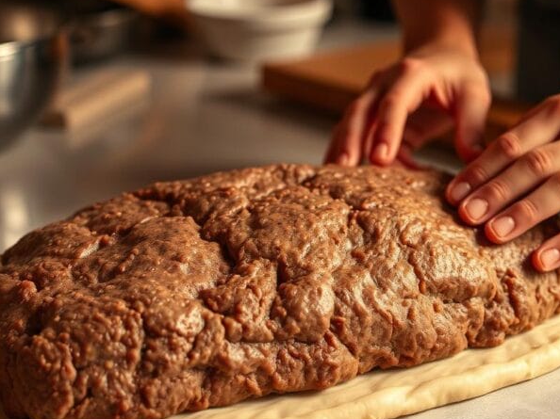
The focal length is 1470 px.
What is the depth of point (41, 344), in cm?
86.7
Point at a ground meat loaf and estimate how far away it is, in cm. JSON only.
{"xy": [245, 295], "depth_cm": 90.0}
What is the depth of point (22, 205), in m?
1.22
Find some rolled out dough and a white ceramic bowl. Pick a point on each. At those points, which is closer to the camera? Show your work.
Rolled out dough: pixel (276, 410), depth ≈ 89.7 cm
White ceramic bowl: pixel (258, 18), depth ≈ 156.5 cm
Compare the depths: 89.7 < 156.5
Closer to the camera: rolled out dough
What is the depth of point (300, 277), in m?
0.92
